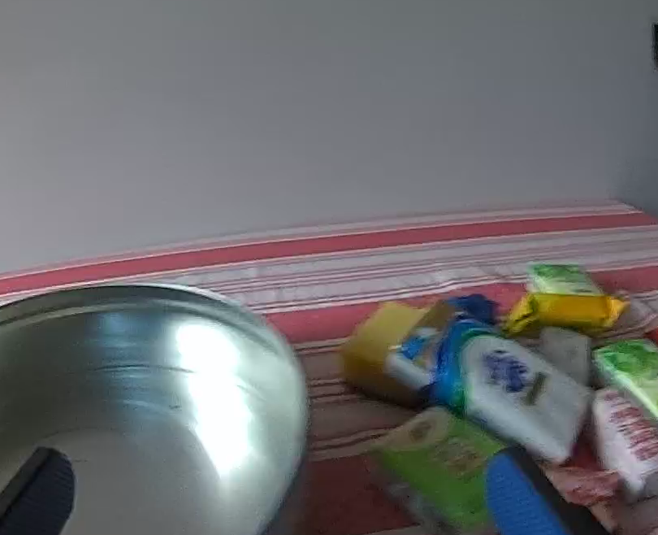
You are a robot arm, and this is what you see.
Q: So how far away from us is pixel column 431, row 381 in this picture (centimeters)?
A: roughly 23.5 cm
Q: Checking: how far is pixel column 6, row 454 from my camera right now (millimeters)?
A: roughly 242 mm
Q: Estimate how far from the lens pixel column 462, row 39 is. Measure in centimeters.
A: roughly 59.9 cm
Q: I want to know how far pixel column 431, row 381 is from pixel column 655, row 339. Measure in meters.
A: roughly 0.189 m
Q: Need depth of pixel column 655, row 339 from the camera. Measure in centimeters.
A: roughly 29.2 cm
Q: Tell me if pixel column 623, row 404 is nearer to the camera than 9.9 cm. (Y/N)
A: N
